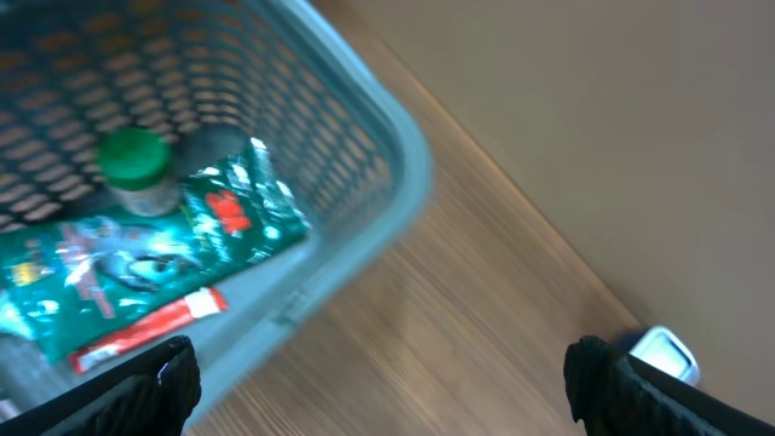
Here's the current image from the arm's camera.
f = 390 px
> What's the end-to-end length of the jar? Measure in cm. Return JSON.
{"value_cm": 9.8}
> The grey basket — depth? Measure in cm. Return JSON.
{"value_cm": 42.5}
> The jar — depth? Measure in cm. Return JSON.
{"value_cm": 39.3}
